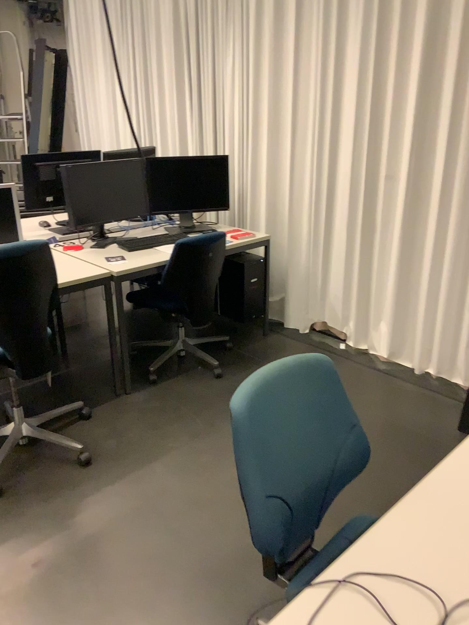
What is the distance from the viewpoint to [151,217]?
342cm

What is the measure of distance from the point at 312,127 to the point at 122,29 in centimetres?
219

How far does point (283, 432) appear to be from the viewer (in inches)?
45.7

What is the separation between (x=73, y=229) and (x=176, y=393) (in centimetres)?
128

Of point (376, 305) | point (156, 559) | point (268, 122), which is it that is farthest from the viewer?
point (268, 122)

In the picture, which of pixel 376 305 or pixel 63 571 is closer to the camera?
pixel 63 571

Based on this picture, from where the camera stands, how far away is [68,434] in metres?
2.57

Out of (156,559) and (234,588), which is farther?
(156,559)

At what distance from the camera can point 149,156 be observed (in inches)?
134

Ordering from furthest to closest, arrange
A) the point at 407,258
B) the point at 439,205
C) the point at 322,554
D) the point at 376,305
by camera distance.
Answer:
1. the point at 376,305
2. the point at 407,258
3. the point at 439,205
4. the point at 322,554

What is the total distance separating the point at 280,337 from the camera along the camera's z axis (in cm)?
371

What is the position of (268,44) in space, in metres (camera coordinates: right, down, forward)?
(0.23, -1.67, 3.34)

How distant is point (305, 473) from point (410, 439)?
152cm

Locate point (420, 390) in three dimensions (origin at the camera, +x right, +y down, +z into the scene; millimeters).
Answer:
(1055, 481, 2951)

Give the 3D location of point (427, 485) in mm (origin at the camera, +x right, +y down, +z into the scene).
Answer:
(425, 395, 1144)

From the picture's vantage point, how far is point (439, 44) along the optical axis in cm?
256

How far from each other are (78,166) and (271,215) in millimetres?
1344

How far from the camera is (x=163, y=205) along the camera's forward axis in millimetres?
3467

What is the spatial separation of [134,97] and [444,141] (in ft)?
9.25

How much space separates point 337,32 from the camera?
2.95 metres

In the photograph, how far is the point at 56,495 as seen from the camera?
2.17 m

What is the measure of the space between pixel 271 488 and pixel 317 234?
2538 mm

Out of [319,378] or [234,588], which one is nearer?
[319,378]
